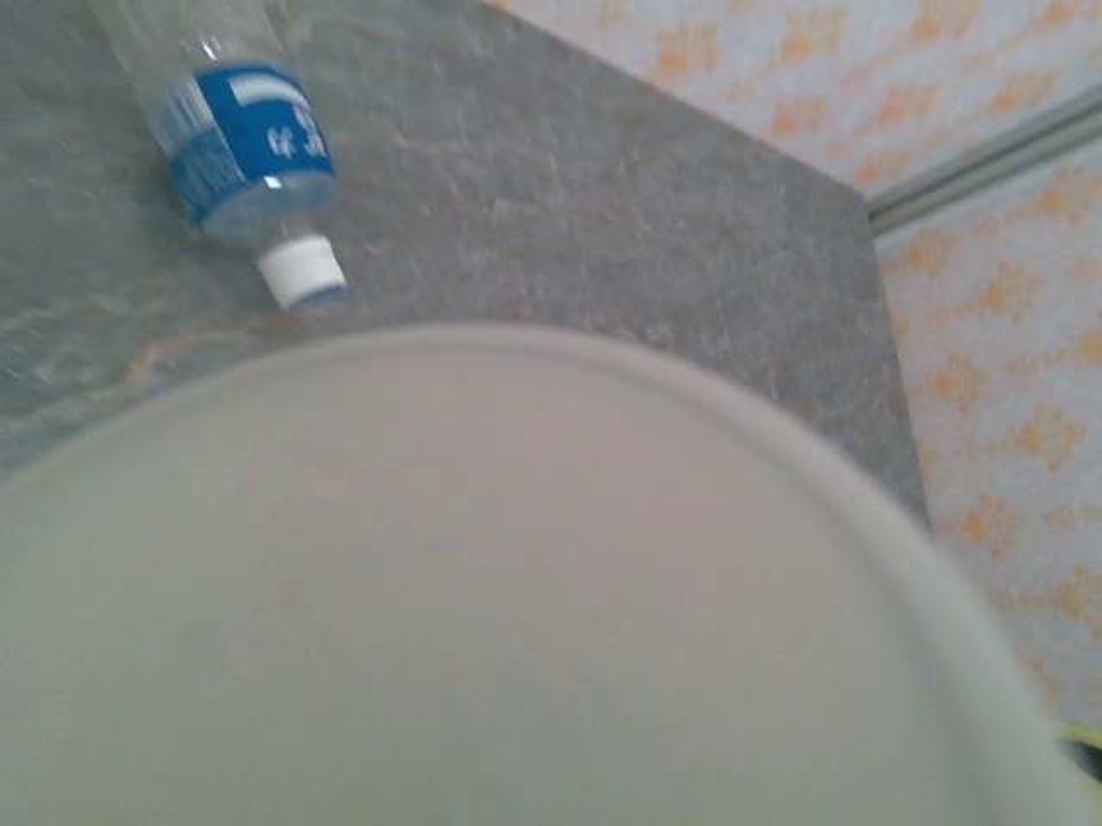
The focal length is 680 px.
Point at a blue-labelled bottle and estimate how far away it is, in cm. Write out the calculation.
Position in the image: (238, 136)
Edges: (168, 168), (309, 103)
Span in pixels = sqrt((309 - 168)^2 + (168 - 103)^2) = 155 px
Actual span ≈ 6.1 cm
Depth = focal length * actual span / span in pixels = 680 * 6.1 / 155 = 26.8 cm
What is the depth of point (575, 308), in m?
0.425
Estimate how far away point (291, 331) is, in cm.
31.4
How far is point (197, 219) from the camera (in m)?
0.273
